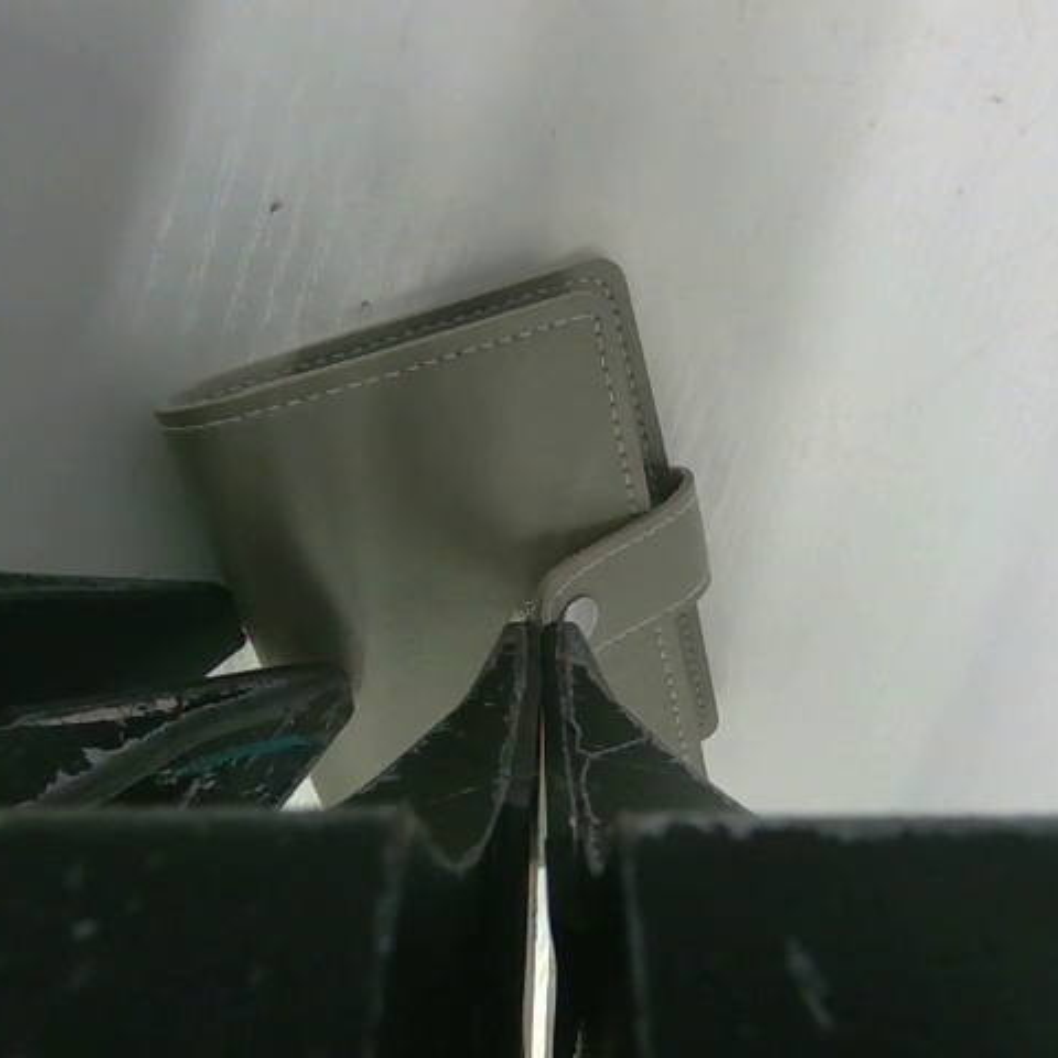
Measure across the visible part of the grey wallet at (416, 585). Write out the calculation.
Physical size: about 7.9 cm
Opposite edges: (251, 636), (698, 499)
Size in pixels = sqrt((698 - 251)^2 + (636 - 499)^2) = 468 px
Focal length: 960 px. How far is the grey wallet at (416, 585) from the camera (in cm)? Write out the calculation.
Depth = focal length * physical size / size in pixels = 960 * 7.9 / 468 = 16.2 cm
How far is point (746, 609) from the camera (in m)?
0.206
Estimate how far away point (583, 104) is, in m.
0.160
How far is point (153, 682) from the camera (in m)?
0.154
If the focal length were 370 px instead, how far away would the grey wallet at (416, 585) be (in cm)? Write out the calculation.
Depth = focal length * physical size / size in pixels = 370 * 7.9 / 468 = 6.2 cm
